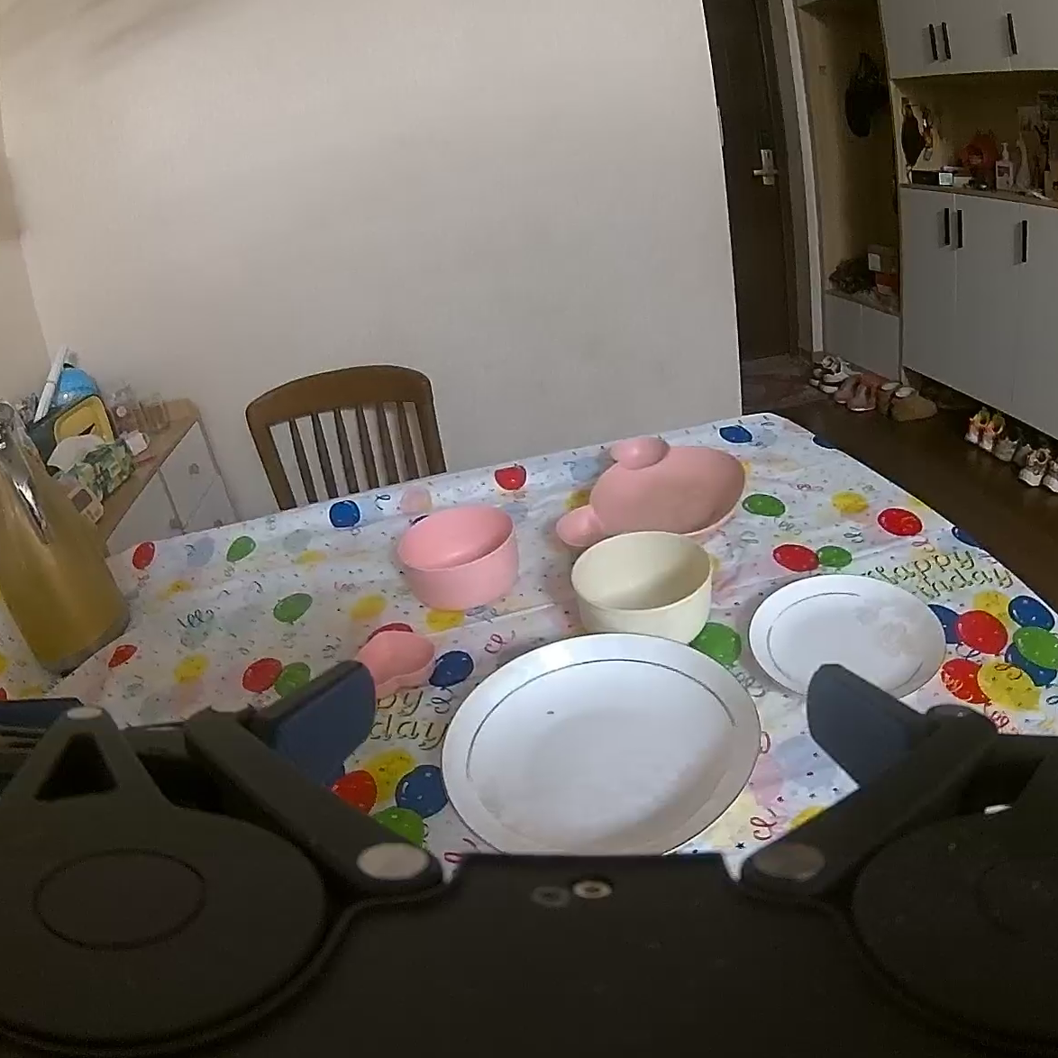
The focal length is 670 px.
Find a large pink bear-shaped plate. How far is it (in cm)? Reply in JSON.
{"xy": [655, 486], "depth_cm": 75.4}
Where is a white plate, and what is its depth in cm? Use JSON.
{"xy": [596, 742], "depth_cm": 44.8}
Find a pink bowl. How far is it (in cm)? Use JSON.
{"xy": [465, 579], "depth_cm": 57.9}
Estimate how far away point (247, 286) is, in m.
1.256
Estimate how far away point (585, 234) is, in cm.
140.8
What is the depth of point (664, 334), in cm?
156.0
